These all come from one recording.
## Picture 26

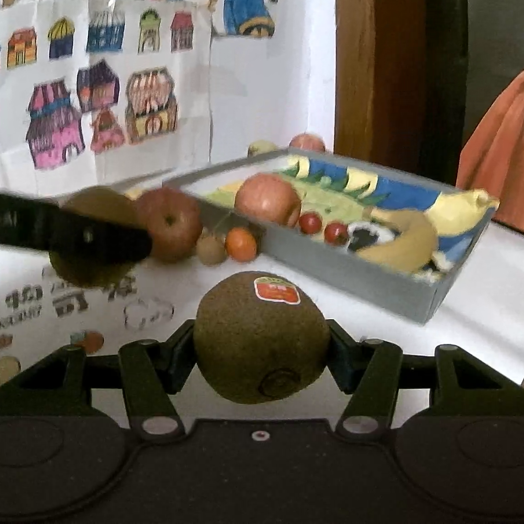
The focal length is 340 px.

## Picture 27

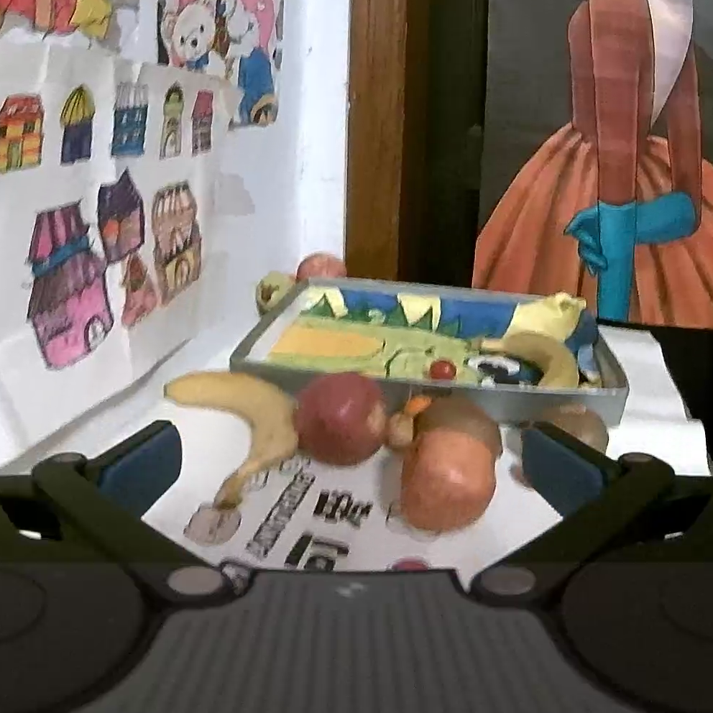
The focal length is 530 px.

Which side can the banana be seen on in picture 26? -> right
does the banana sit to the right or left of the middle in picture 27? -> right
